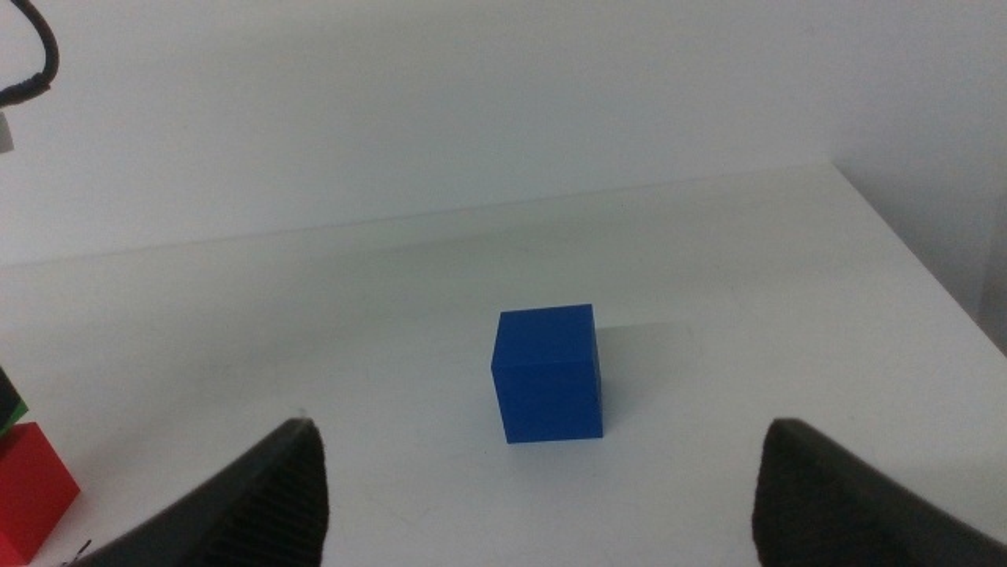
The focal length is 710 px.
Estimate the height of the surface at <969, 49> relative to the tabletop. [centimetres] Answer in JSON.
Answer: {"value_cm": 8.4}
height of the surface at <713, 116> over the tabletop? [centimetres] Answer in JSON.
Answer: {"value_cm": 5.3}
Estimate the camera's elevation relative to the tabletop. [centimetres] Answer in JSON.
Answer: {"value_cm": 26.0}
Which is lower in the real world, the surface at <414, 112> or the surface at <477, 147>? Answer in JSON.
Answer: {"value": "surface at <477, 147>"}
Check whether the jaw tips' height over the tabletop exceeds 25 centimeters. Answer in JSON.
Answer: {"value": false}
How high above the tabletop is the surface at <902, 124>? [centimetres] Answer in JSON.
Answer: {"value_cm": 2.7}
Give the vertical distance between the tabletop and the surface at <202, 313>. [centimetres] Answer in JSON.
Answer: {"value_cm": 0.0}
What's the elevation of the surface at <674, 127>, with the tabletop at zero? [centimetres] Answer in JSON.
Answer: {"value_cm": 4.6}
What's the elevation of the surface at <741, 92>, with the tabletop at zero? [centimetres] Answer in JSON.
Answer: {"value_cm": 7.0}
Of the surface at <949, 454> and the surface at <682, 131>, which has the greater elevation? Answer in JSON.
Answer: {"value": "surface at <682, 131>"}
